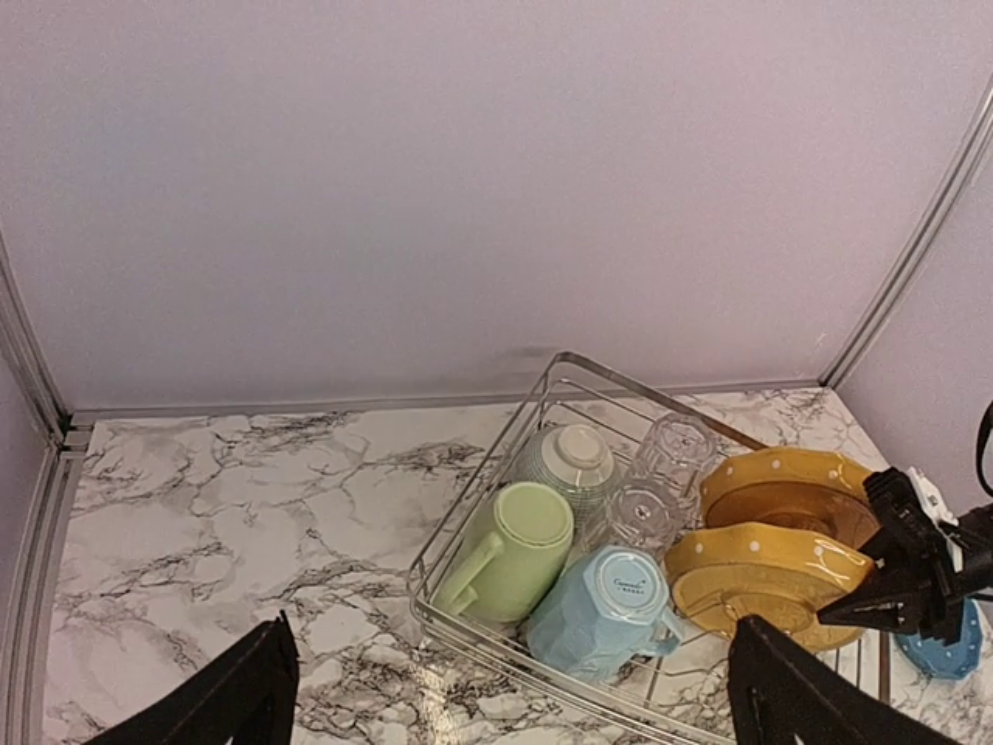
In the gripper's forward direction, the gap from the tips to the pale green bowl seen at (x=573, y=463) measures 33.1 cm.
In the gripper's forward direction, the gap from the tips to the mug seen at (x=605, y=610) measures 15.4 cm.
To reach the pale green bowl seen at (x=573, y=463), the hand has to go right.
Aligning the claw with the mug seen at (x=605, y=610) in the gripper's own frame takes 6.1 cm to the right and 16.9 cm down.
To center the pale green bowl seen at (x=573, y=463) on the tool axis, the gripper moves 5.8 cm to the right and 17.3 cm down.
